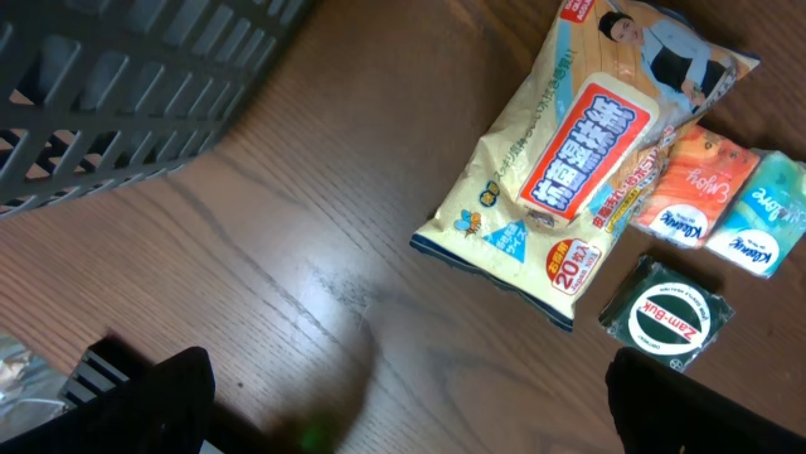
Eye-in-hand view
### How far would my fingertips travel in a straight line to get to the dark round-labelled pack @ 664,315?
Distance is 0.268 m.

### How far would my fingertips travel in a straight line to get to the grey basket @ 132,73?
Distance is 0.165 m.

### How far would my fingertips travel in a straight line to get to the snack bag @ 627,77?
Distance is 0.230 m.

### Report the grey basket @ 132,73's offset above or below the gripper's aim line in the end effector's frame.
The up/down offset of the grey basket @ 132,73 from the tool axis, in the end effector's frame, is 0.056 m up.

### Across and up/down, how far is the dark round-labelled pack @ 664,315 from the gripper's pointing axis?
You'd move 0.184 m to the right and 0.110 m down.

